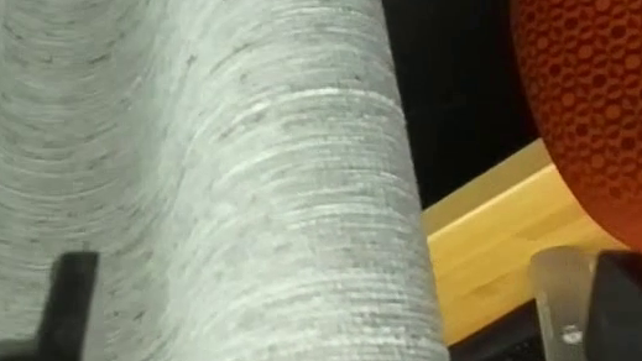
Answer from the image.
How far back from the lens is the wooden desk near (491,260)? 115.9 cm
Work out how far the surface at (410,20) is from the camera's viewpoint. 101.9 cm
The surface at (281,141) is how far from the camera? 21.9 cm
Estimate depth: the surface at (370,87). 22.8 cm
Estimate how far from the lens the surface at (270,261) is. 21.3 cm
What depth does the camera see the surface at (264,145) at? 22.1 cm
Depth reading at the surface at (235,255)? 21.9 cm
